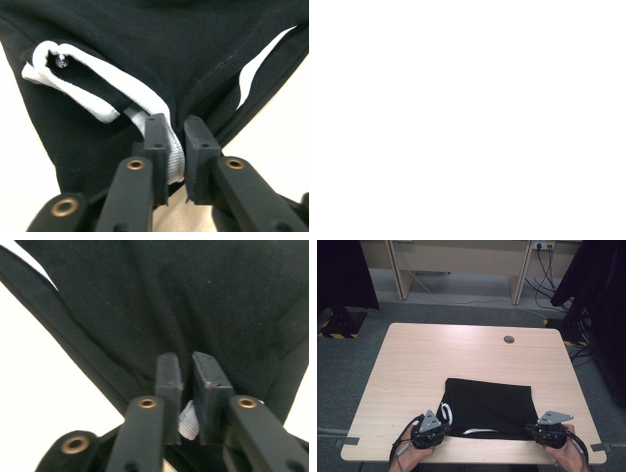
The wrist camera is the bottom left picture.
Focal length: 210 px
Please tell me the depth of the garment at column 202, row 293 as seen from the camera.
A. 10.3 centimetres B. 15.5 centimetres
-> B.
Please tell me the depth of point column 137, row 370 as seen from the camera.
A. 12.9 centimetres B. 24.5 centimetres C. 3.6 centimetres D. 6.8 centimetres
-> A.
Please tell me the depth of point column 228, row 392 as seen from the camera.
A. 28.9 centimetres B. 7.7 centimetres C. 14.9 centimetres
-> B.
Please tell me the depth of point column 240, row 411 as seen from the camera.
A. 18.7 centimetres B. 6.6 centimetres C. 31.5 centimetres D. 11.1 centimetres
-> B.
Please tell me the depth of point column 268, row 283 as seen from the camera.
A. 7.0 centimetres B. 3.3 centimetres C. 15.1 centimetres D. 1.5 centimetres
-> C.
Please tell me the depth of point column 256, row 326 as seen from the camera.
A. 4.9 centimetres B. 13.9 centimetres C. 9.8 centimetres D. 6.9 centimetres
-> B.
